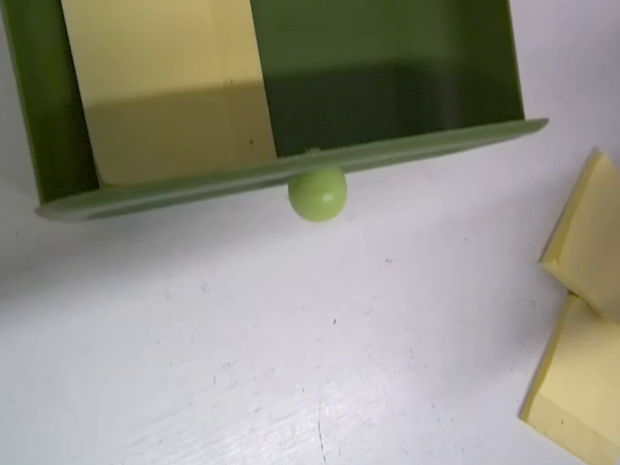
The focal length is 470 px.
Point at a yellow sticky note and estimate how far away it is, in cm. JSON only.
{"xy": [164, 50], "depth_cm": 20.0}
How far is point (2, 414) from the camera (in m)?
0.184
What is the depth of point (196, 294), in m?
0.210
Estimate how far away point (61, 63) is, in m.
0.185
